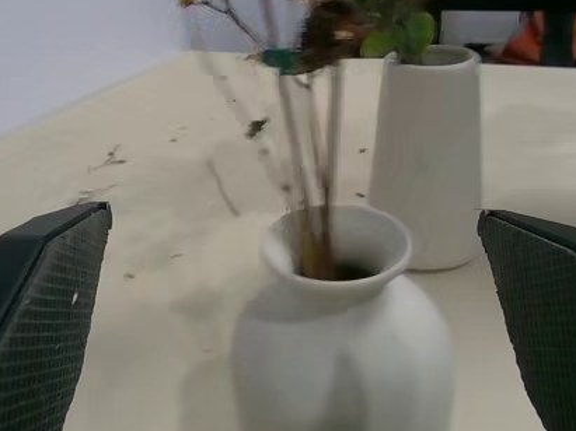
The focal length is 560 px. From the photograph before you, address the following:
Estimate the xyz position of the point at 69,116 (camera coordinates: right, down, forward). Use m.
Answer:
(-0.307, -0.139, 0.754)

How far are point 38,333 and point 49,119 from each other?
0.74m

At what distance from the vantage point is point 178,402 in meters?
0.29

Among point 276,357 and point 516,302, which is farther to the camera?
point 276,357

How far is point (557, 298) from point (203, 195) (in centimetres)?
43.8

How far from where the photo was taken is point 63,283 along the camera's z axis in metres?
0.08

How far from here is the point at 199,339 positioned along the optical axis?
0.34 meters

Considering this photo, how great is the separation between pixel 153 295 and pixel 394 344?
0.24 meters

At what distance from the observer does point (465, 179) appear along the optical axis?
14.08 inches

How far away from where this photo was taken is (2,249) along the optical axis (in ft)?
0.24

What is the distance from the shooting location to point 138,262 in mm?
414

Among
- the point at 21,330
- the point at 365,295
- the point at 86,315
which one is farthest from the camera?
the point at 365,295

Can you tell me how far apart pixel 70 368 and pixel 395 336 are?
0.11 m

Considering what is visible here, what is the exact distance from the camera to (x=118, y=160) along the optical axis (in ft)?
1.98

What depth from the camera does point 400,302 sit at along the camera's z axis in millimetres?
177

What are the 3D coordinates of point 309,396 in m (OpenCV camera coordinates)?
(0.006, 0.056, 0.174)

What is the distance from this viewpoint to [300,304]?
179mm

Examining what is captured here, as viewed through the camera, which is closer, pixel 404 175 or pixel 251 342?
pixel 251 342

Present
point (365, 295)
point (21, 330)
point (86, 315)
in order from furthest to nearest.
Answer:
point (365, 295) > point (86, 315) > point (21, 330)

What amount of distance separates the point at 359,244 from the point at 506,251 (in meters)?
0.10

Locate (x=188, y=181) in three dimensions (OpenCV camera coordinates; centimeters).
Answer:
(-9.7, -3.3, 53.3)

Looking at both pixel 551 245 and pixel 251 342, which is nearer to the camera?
pixel 551 245

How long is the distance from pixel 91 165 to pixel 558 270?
0.58 meters
